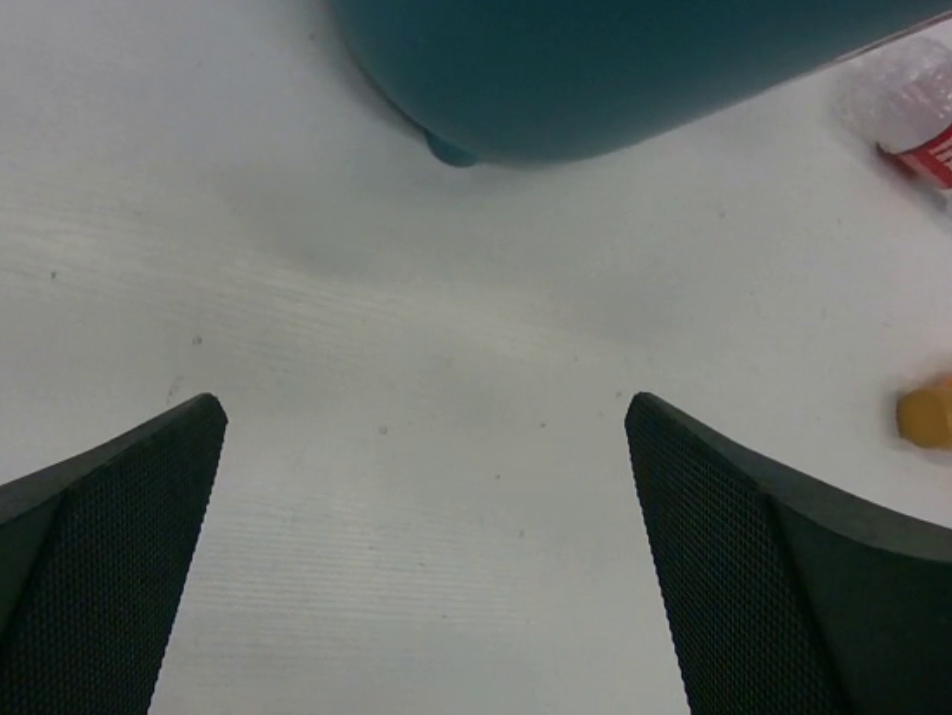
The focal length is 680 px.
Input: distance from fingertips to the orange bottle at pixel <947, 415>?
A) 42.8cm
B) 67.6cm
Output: A) 42.8cm
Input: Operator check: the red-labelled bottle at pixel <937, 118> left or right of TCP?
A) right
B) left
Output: A) right
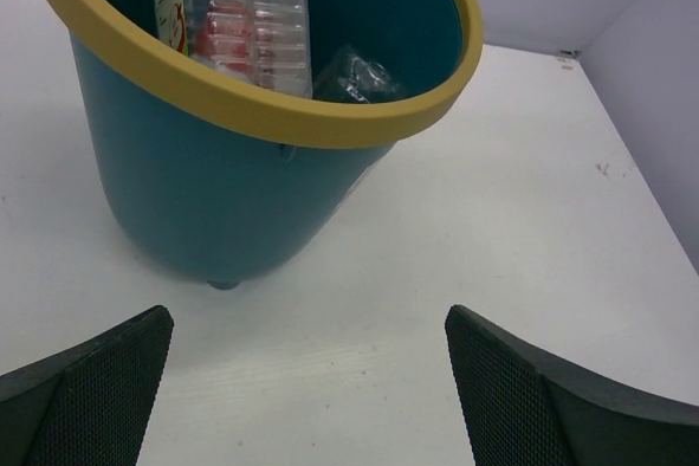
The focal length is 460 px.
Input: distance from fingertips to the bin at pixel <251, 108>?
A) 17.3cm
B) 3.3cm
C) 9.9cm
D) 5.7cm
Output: C) 9.9cm
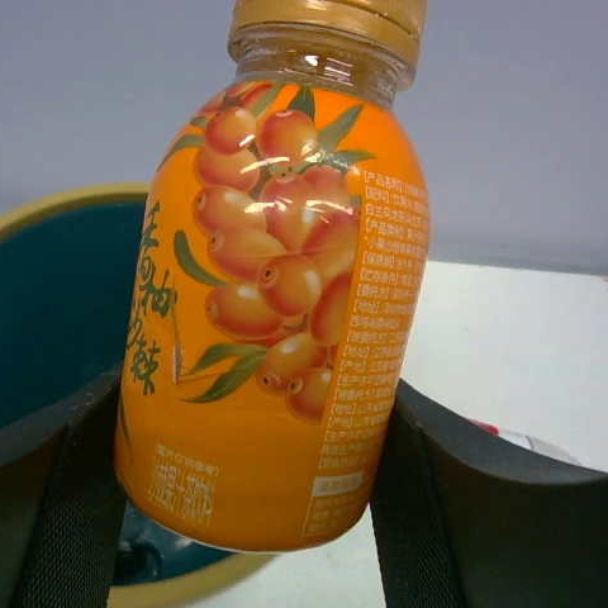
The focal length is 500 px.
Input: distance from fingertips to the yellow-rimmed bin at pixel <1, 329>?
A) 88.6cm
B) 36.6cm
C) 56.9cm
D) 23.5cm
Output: D) 23.5cm
